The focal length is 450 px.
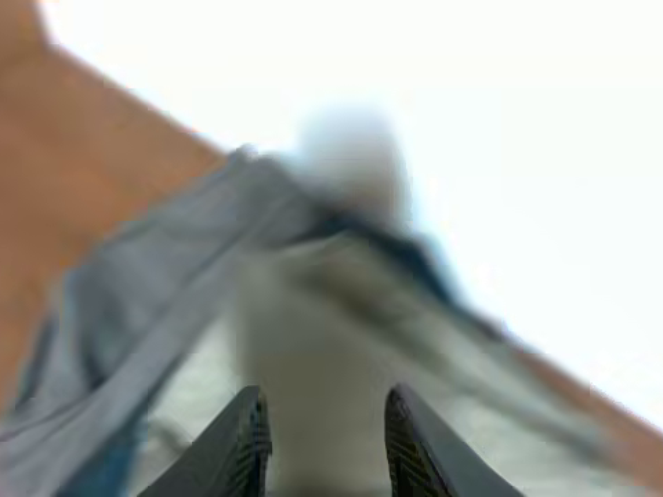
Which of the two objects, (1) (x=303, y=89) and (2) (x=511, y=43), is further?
(1) (x=303, y=89)

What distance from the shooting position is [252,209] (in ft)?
1.12

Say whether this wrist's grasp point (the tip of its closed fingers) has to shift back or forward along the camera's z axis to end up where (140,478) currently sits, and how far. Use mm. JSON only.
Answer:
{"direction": "forward", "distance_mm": 122}

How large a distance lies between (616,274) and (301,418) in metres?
0.21

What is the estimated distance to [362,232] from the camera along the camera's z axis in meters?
0.33

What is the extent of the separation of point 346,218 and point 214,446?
0.29 meters

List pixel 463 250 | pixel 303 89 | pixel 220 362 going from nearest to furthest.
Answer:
pixel 220 362
pixel 303 89
pixel 463 250

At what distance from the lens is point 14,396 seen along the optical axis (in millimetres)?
271

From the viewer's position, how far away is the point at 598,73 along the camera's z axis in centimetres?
20.6

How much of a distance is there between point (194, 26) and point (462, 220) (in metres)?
0.23

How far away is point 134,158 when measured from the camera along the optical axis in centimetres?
36.6

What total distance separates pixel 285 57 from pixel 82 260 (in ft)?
0.66

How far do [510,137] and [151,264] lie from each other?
24.2 centimetres

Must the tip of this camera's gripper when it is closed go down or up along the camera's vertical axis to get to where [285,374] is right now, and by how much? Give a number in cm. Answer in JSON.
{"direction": "down", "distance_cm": 3.8}

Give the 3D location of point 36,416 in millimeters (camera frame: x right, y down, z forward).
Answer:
(-166, 94, 248)

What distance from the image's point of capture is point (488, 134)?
0.26 m

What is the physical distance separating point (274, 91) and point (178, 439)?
0.23m

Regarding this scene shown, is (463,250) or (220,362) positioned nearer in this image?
(220,362)

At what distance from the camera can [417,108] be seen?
26.8 cm

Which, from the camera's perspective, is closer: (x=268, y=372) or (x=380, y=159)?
(x=268, y=372)

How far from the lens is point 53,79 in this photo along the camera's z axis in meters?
0.38

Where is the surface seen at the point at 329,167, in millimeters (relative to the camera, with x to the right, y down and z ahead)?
(-2, -62, 346)

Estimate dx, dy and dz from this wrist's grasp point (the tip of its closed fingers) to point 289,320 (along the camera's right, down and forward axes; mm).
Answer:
(-23, 9, 172)

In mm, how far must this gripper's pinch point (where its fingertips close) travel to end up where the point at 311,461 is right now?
166

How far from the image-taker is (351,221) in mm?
346

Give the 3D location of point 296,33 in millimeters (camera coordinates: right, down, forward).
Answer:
(-22, -132, 274)

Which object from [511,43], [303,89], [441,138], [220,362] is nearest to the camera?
[511,43]
